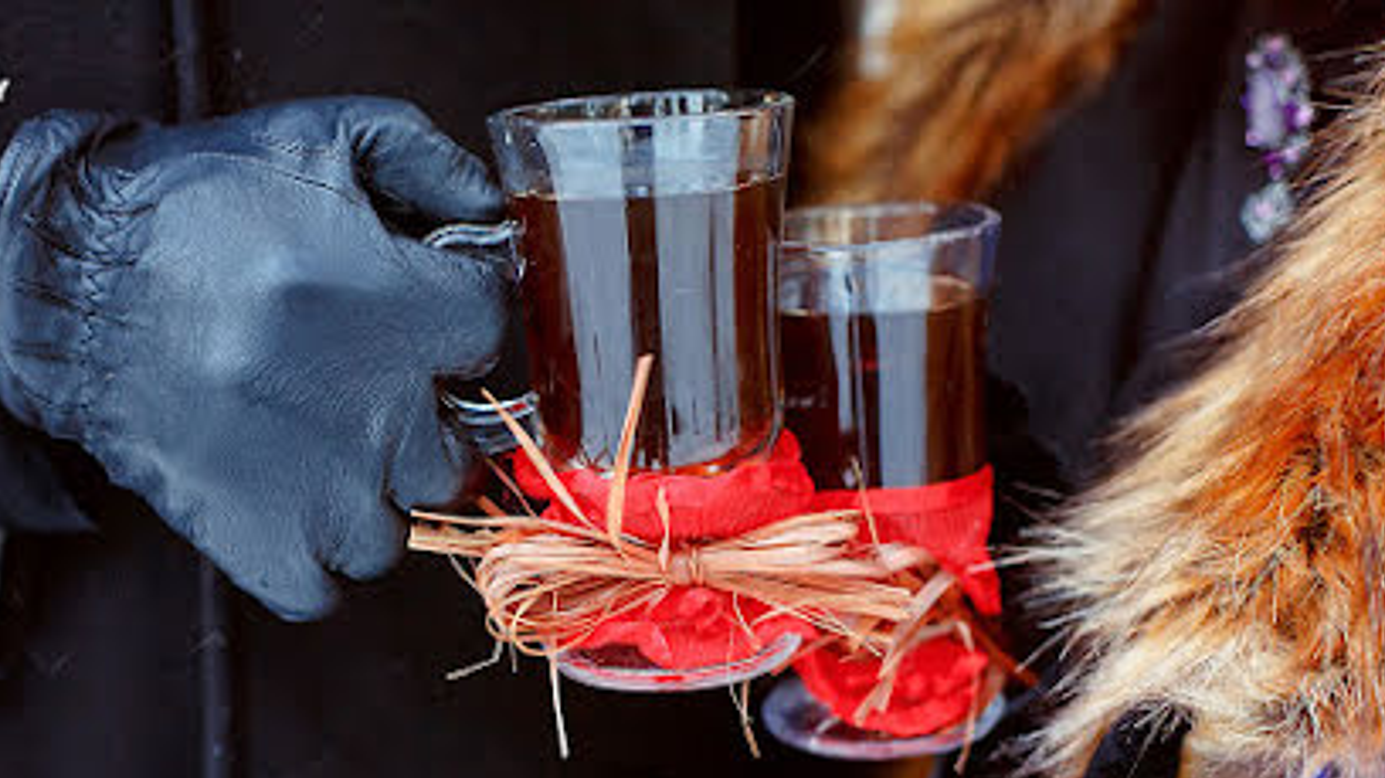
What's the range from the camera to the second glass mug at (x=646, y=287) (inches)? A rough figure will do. 21 in
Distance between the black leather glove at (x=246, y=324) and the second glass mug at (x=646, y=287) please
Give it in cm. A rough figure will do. 10 cm
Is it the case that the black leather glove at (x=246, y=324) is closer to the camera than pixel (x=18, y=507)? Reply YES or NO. YES
